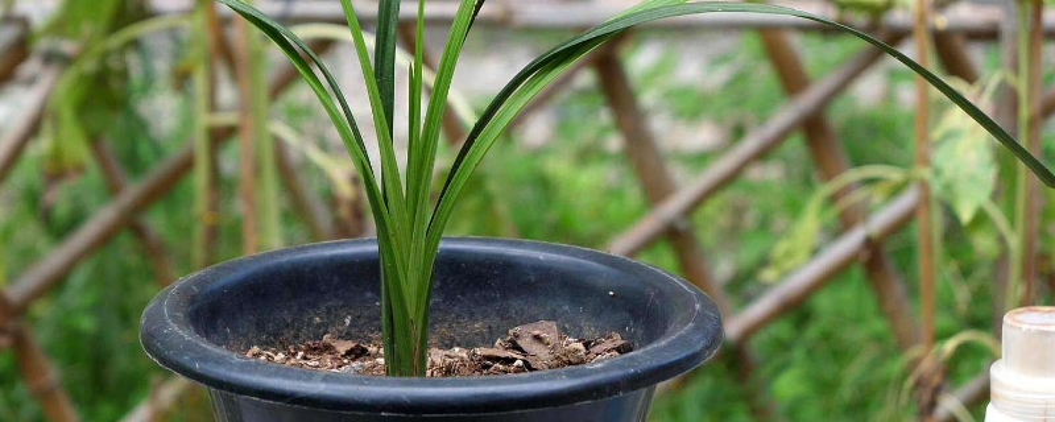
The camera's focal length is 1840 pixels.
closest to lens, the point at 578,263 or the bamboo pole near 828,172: the point at 578,263
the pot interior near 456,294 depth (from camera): 86 cm
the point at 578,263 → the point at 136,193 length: 81 cm
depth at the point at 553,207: 176 cm
